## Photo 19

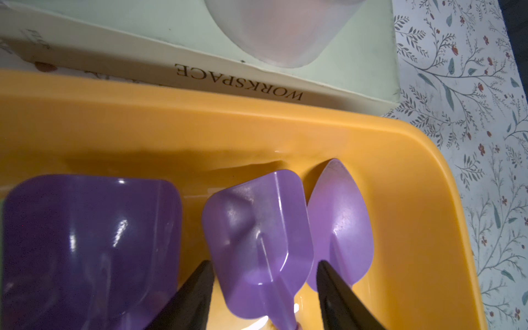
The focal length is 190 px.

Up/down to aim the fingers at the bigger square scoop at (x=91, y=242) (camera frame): up
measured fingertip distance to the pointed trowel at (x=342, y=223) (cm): 8.0
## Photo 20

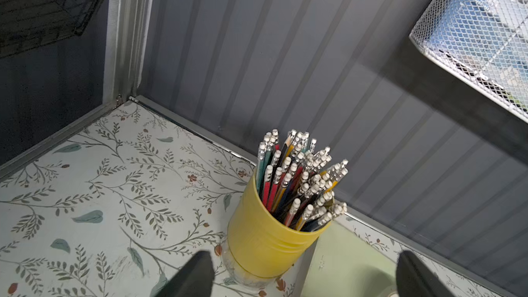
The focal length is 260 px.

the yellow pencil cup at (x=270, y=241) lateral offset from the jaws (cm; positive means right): -3.7
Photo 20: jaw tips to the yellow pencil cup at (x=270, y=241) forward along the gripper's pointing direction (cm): 14.3
